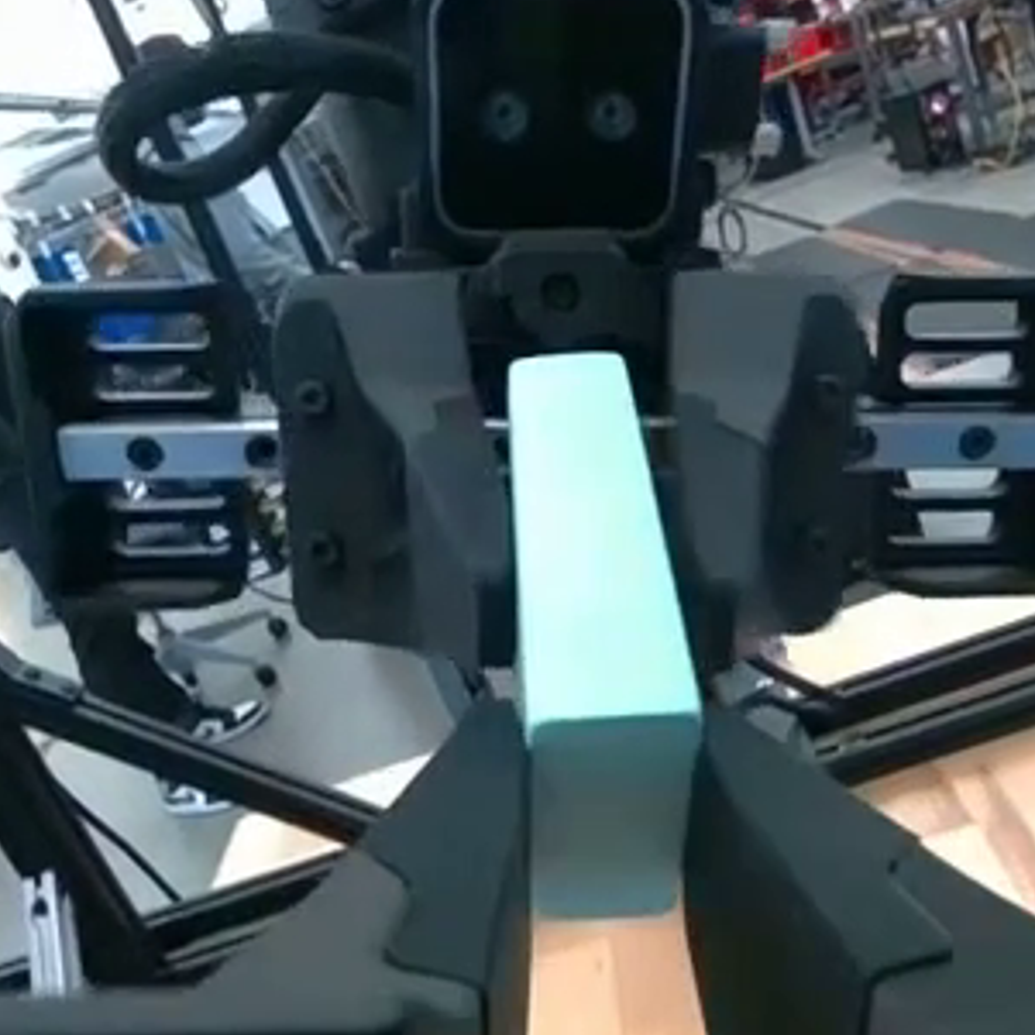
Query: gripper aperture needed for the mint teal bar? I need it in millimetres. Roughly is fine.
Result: 15
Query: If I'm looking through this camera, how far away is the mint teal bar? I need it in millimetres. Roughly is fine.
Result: 99
